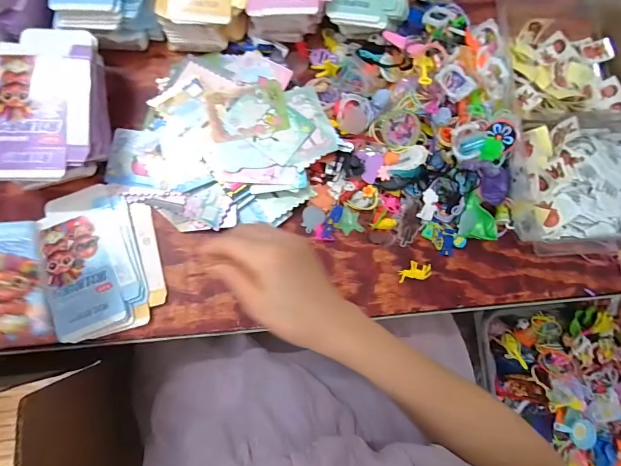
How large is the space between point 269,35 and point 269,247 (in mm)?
292

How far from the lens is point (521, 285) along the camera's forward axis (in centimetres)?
42.7

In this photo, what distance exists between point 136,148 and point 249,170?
0.421 ft

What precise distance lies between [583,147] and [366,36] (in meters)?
0.30

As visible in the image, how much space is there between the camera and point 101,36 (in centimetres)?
39.4

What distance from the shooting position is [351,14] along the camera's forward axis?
412 mm

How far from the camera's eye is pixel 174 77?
0.42m

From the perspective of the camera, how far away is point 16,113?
0.35m

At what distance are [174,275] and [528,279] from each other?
41.9 cm

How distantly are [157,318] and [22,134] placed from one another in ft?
0.71

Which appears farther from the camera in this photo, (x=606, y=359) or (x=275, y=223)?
(x=606, y=359)

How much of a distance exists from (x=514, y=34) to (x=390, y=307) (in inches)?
16.22

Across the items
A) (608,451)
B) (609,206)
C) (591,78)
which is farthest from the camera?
(608,451)

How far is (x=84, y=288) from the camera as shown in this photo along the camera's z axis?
37.0 centimetres

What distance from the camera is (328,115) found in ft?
1.40

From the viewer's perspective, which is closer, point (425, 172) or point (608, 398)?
point (425, 172)

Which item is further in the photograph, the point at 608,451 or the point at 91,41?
the point at 608,451

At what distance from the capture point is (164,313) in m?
0.39

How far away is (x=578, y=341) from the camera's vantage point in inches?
23.39

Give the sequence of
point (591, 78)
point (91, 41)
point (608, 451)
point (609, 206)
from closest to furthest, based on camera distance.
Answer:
point (91, 41)
point (609, 206)
point (591, 78)
point (608, 451)

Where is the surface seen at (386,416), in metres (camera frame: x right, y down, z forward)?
(0.080, 0.192, 0.368)

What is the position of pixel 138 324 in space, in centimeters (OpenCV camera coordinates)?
(-17.6, 9.5, 37.5)

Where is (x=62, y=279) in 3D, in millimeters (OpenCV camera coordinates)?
(-251, 47, 372)
